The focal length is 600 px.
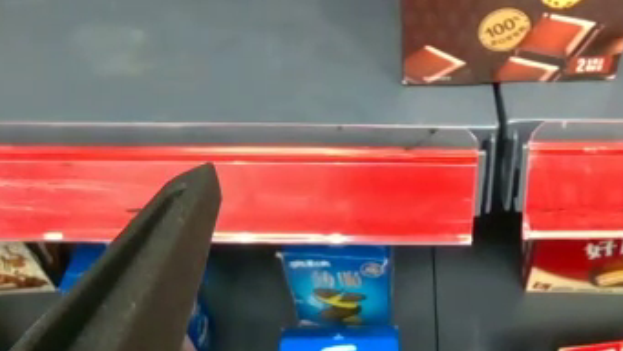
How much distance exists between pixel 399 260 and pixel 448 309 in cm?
7.5

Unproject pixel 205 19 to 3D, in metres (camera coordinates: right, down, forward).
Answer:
(-0.047, -0.071, 0.288)

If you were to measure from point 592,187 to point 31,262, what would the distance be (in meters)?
0.551

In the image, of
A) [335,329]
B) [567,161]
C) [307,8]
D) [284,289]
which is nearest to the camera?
[567,161]

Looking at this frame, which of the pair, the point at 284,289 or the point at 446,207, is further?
the point at 284,289

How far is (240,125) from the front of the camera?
9.26 inches

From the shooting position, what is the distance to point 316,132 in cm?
23.0

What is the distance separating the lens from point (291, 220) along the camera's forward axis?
0.780ft

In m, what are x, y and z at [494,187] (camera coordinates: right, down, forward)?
(0.072, 0.005, 0.228)

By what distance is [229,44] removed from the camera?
27.2cm

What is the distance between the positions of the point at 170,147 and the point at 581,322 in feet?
1.484

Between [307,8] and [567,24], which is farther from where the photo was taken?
[307,8]

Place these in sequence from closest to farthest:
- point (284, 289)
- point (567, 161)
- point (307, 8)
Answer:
point (567, 161), point (307, 8), point (284, 289)

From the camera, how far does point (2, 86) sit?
0.270m

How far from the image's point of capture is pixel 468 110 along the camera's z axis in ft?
0.743

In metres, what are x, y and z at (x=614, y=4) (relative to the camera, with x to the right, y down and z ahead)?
(0.107, -0.061, 0.200)

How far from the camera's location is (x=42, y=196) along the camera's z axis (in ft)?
0.818

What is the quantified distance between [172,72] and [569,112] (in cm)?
16.2

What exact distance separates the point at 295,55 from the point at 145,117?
66 millimetres

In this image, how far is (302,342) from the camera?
45.7 centimetres

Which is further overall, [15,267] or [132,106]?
[15,267]

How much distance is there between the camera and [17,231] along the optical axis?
25.8 cm

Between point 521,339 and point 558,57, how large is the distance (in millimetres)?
385
